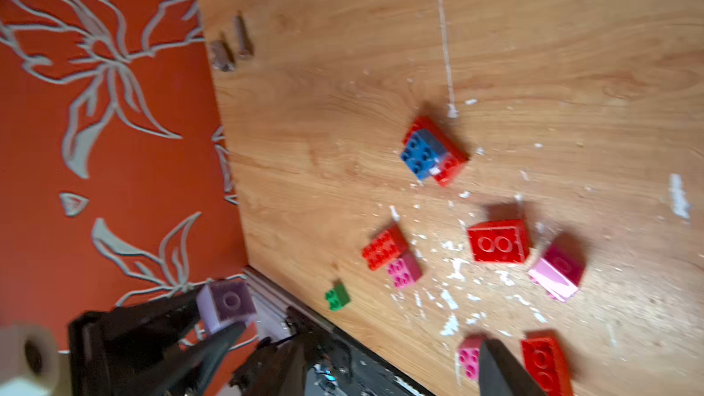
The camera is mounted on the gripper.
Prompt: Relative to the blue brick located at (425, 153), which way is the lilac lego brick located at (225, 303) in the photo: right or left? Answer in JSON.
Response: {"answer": "left"}

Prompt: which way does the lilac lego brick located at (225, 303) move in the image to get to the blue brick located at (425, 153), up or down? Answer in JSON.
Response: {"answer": "up"}

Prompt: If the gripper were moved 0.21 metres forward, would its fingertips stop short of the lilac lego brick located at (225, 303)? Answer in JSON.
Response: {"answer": false}

